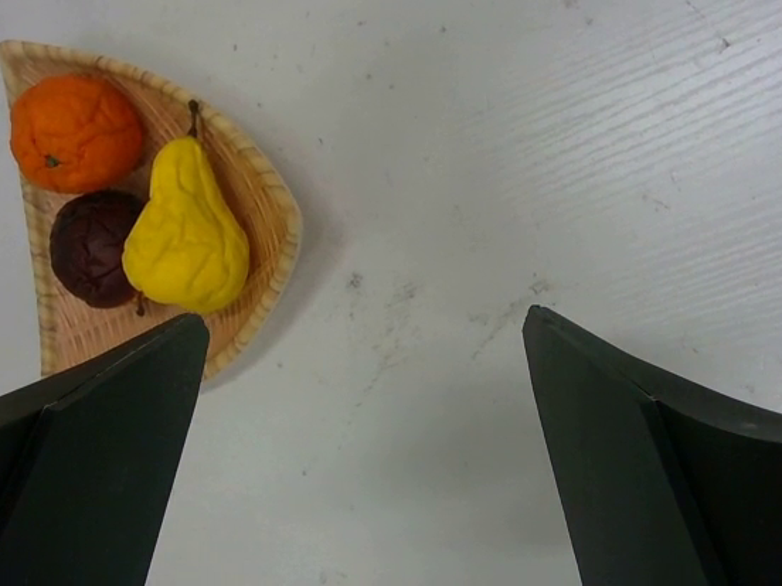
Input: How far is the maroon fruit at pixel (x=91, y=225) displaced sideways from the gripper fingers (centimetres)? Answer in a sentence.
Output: The TCP must translate sideways to align with the maroon fruit at pixel (x=91, y=225), by 15.5 centimetres left.
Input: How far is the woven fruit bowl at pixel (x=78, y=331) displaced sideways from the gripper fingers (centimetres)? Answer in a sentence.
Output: The TCP must translate sideways to align with the woven fruit bowl at pixel (x=78, y=331), by 19.5 centimetres left.
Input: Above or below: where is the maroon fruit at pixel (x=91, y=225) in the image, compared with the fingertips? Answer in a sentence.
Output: In the image, the maroon fruit at pixel (x=91, y=225) is above the fingertips.
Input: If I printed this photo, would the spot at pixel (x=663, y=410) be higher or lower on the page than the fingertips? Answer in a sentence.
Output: The spot at pixel (x=663, y=410) is lower in the photo.
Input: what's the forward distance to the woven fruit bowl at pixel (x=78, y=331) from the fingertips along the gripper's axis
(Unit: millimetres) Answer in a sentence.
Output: Ignoring sideways offset, the woven fruit bowl at pixel (x=78, y=331) is ahead of the fingertips along the approach axis by 114 millimetres.
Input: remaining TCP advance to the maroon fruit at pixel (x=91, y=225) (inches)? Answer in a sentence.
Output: Along the tool axis, the maroon fruit at pixel (x=91, y=225) sits beyond the tool tip by 5.0 inches.
